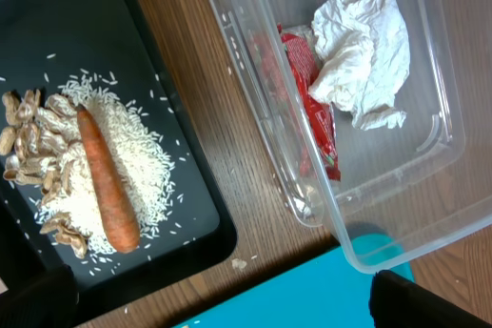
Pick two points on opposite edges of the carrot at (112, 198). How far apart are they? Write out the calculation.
Physical size: about 12.2 cm
Edge pixels: (86, 110), (128, 252)
Size in pixels = sqrt((128 - 86)^2 + (252 - 110)^2) = 148 px
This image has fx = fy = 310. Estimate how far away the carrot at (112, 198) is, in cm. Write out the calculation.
Distance from the camera = focal length * physical size / size in pixels = 310 * 12.2 / 148 = 25.6 cm
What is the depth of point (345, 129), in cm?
29.4
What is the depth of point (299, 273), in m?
0.33
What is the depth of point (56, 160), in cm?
25.3
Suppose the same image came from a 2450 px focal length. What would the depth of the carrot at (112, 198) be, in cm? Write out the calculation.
Distance from the camera = focal length * physical size / size in pixels = 2450 * 12.2 / 148 = 202.0 cm
